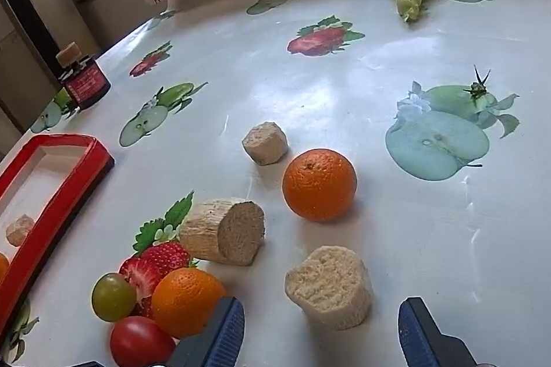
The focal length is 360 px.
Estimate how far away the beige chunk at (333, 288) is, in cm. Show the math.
True size ≈ 2.9 cm
Edges: (306, 316), (362, 260)
Size in the image = sqrt((362 - 306)^2 + (316 - 260)^2) = 79 px
Distance from the camera = focal length * true size / size in the image = 360 * 2.9 / 79 = 13.2 cm
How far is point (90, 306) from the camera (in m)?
0.19
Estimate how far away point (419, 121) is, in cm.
21.0
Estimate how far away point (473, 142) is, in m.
0.19
